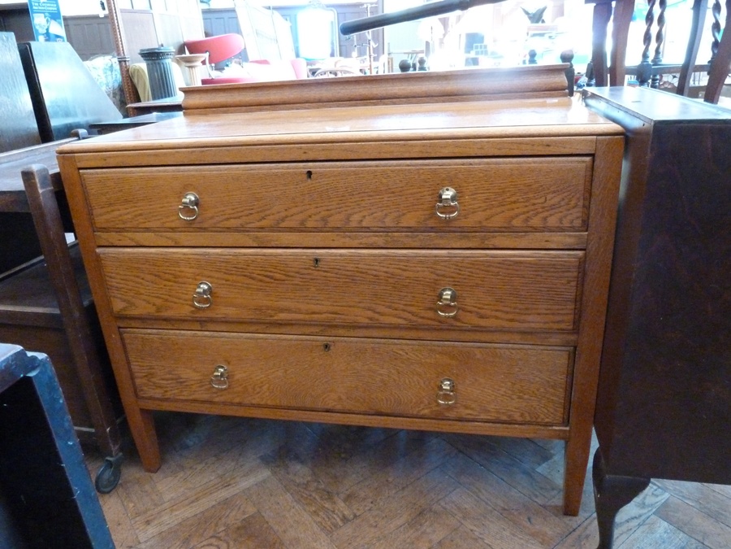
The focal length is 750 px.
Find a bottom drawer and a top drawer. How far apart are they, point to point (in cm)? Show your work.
Bottom drawer: at (353, 375), depth: about 156.9 cm
Top drawer: at (345, 197), depth: about 140.7 cm
Difference across the image: about 35.7 cm
Depth difference = 156.9 - 140.7 = 16.2 cm
Total distance = sqrt(difference across the image^2 + depth difference^2) = sqrt(35.7^2 + 16.2^2) = 39.2 cm
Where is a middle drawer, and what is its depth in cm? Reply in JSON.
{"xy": [348, 286], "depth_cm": 147.6}
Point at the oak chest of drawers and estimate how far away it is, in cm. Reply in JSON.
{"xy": [356, 265], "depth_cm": 145.4}
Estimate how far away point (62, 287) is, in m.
1.600
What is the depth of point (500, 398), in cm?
151.9
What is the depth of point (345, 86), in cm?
178.6
